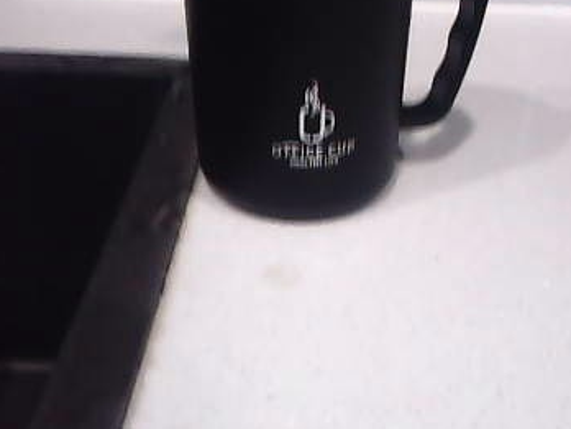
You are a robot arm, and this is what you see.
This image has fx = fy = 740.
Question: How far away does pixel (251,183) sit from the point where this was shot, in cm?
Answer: Roughly 28.9 cm.

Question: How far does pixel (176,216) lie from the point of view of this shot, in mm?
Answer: It's roughly 293 mm from the lens.

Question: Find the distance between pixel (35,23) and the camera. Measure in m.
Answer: Depth: 0.478 m.

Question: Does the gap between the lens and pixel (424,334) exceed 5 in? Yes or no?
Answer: Yes.

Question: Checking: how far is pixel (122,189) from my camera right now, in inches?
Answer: Estimated at 17.2 in.

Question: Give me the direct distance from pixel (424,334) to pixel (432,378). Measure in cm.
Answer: About 2.0 cm, straight-line.

